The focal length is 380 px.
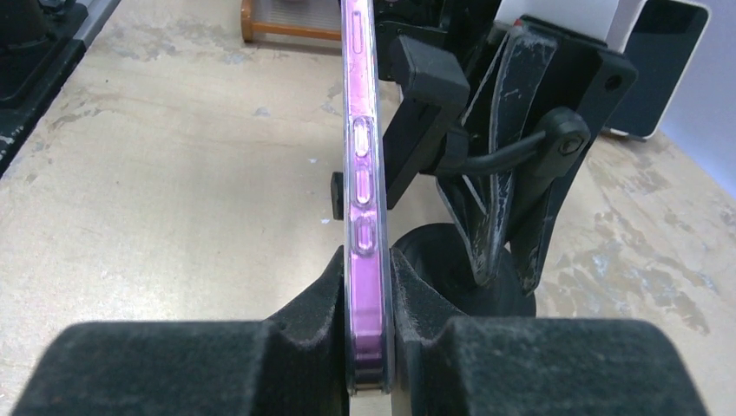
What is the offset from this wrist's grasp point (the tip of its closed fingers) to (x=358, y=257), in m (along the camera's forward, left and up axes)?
(-0.063, 0.002, 0.005)

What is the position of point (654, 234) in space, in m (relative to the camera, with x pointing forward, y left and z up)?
(0.359, -0.270, -0.020)

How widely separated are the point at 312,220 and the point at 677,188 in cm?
41.2

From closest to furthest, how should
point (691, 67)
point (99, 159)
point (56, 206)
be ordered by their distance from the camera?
point (56, 206)
point (99, 159)
point (691, 67)

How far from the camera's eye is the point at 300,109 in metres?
0.39

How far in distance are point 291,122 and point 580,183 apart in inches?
11.96

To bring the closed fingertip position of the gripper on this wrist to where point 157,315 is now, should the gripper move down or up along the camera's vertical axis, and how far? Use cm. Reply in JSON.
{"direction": "down", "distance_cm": 4.6}

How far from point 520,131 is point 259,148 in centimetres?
23.5

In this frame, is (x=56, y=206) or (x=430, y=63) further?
(x=56, y=206)

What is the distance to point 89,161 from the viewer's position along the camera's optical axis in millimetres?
294

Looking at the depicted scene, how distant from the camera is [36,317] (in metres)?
0.21

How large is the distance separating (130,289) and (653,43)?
55.5 centimetres

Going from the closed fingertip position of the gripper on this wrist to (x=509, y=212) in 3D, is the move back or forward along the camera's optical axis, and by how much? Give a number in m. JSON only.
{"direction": "forward", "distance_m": 0.040}

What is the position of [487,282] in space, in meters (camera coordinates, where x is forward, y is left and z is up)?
(0.195, -0.058, -0.036)

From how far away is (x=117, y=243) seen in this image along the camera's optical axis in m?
0.25

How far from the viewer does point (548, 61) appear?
6.82 inches

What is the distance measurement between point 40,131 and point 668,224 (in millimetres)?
578

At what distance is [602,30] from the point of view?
0.18 m

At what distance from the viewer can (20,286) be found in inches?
8.72

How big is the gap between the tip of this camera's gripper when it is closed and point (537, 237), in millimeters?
94

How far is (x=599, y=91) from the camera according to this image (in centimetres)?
18.0

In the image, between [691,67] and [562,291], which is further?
[691,67]

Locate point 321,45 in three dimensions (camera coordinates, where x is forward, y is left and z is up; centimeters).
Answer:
(49.2, 7.0, 22.1)

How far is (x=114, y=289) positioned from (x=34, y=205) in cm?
9.7

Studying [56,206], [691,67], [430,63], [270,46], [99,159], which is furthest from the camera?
[691,67]

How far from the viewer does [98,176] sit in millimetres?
286

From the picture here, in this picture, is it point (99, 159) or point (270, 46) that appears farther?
point (270, 46)
